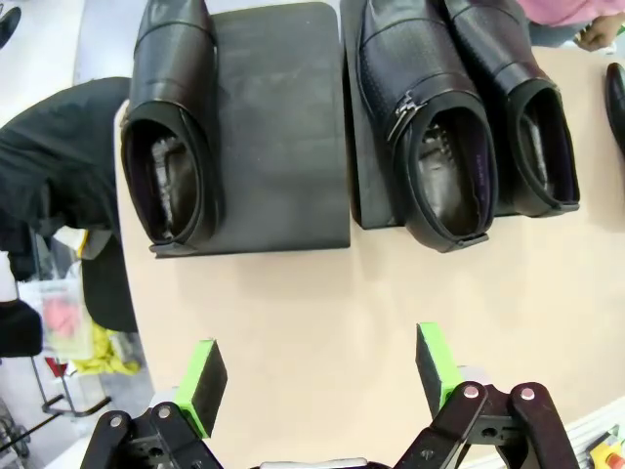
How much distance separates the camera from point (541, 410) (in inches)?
3.11

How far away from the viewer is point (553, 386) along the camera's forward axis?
0.366 m

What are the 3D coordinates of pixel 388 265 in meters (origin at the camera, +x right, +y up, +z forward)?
(0.087, -0.030, 0.414)

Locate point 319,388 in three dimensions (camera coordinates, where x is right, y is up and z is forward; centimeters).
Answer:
(0.7, -18.5, 41.8)

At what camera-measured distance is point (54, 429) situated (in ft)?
5.260

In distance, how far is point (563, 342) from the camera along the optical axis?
0.368 m

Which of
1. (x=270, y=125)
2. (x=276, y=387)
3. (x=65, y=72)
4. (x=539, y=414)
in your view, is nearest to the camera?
(x=539, y=414)

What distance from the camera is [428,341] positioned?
124 mm

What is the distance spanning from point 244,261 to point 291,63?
9.60 inches

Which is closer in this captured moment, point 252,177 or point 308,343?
point 252,177

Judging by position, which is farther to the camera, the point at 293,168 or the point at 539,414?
the point at 293,168

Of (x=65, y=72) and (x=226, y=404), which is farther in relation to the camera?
(x=65, y=72)

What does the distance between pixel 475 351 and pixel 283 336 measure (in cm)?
23.9

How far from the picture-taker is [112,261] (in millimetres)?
845

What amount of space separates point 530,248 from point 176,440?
434 millimetres

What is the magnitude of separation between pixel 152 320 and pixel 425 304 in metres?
0.368

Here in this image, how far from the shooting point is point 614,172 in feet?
1.199

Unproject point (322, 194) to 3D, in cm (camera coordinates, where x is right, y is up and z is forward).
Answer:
(0.8, 4.3, 33.6)

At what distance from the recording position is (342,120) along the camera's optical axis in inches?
12.87

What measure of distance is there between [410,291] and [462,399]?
326 mm

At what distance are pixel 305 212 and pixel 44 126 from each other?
732 millimetres

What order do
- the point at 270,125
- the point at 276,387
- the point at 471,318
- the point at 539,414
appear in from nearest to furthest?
the point at 539,414, the point at 270,125, the point at 471,318, the point at 276,387

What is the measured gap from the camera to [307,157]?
335mm
